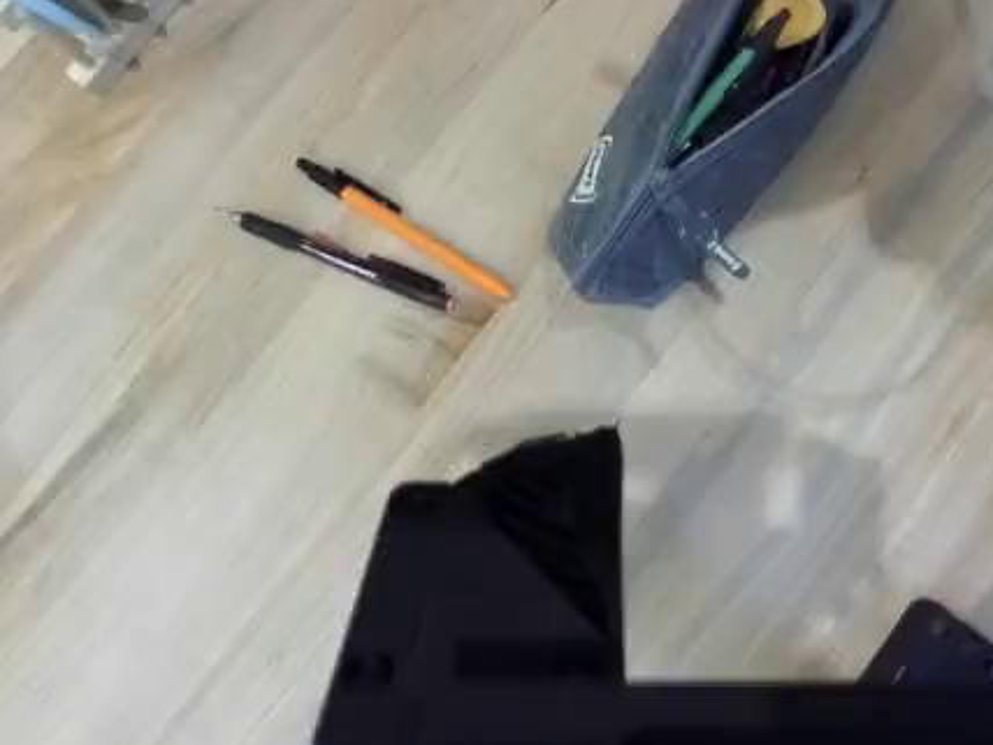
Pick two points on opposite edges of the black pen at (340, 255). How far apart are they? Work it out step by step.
Actual size ≈ 14.6 cm
Opposite edges: (224, 209), (454, 301)
Size in pixels = √((454 - 224)² + (301 - 209)²) = 248 px
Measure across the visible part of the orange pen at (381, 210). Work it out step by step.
Actual size ≈ 14.6 cm
Opposite edges: (298, 158), (512, 293)
Size in pixels = √((512 - 298)² + (293 - 158)²) = 253 px
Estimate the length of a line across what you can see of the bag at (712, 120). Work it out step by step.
Actual size ≈ 9.0 cm
Opposite edges: (635, 79), (788, 161)
Size in pixels = √((788 - 635)² + (161 - 79)²) = 174 px
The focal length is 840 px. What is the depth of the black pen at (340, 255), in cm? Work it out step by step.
Depth = focal length × actual size / size in pixels = 840 × 14.6 / 248 = 49.5 cm
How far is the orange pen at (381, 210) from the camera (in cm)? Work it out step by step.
Depth = focal length × actual size / size in pixels = 840 × 14.6 / 253 = 48.5 cm
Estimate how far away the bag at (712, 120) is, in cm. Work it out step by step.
Depth = focal length × actual size / size in pixels = 840 × 9.0 / 174 = 43.4 cm
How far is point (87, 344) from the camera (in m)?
0.48
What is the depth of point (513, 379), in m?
0.48
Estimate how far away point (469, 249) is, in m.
0.49
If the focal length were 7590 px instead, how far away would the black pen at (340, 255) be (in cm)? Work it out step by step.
Depth = focal length × actual size / size in pixels = 7590 × 14.6 / 248 = 446.8 cm
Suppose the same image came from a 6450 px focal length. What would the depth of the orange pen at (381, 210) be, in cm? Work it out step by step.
Depth = focal length × actual size / size in pixels = 6450 × 14.6 / 253 = 372.2 cm
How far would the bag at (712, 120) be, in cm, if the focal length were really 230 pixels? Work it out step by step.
Depth = focal length × actual size / size in pixels = 230 × 9.0 / 174 = 11.9 cm
